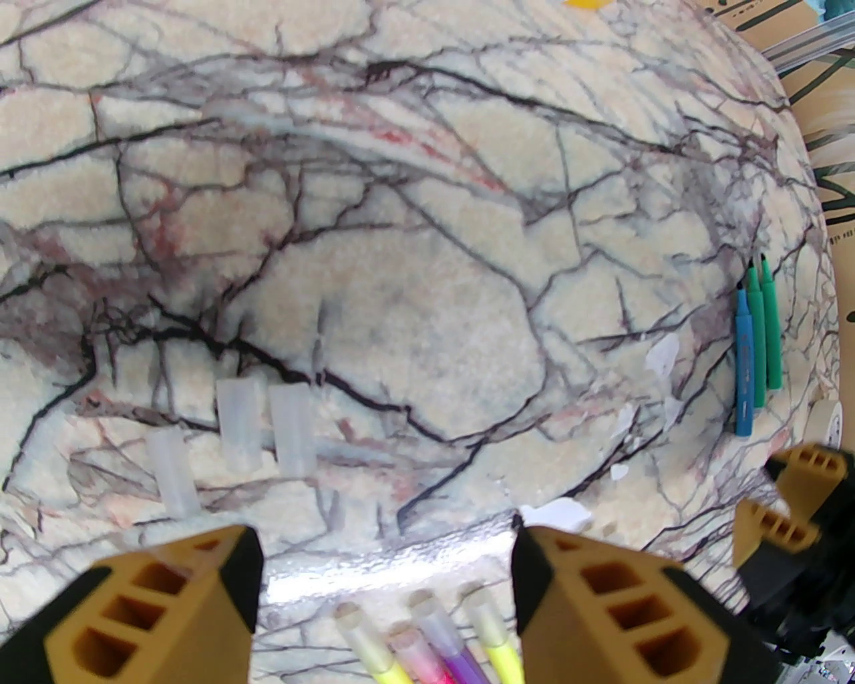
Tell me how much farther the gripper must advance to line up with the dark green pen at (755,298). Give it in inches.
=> ~6.4 in.
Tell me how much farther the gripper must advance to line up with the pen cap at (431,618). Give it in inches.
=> ~1.3 in.
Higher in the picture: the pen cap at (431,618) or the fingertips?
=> The fingertips.
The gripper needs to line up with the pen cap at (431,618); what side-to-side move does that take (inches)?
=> Right 1.1 in.
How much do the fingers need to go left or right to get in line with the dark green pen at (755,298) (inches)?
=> Right 11.9 in.
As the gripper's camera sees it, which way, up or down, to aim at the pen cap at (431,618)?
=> Down.
